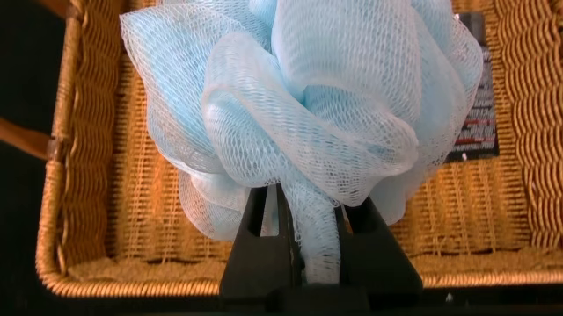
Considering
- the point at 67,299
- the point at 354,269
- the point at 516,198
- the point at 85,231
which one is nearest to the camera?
the point at 354,269

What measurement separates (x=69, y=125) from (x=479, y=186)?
346 mm

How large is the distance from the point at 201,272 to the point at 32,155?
0.139 meters

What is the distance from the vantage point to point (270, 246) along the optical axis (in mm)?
79

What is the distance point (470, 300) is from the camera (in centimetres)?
24.9

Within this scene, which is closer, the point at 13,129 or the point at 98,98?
the point at 13,129

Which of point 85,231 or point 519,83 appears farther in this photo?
point 519,83

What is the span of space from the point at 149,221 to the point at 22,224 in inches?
4.29

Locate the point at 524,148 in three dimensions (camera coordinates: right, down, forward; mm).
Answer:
(229, -8, 258)

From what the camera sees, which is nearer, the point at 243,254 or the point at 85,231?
the point at 243,254

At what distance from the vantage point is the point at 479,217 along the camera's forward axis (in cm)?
25.7

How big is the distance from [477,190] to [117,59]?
1.155 ft

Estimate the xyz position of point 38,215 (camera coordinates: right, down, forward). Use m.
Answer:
(-0.207, 0.051, 0.244)

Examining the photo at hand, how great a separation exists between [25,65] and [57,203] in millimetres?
165

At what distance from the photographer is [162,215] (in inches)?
9.65

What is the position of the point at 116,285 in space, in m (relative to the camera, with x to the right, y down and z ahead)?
(-0.100, 0.081, 0.177)

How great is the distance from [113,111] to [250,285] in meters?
0.238

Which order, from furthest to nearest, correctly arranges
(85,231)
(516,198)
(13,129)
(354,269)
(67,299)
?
(516,198) → (67,299) → (85,231) → (13,129) → (354,269)

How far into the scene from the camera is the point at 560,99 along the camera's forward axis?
0.763ft

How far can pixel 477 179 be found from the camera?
10.36 inches

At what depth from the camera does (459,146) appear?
0.259 metres

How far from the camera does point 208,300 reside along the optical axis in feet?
0.769

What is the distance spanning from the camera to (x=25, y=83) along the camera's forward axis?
0.260 m
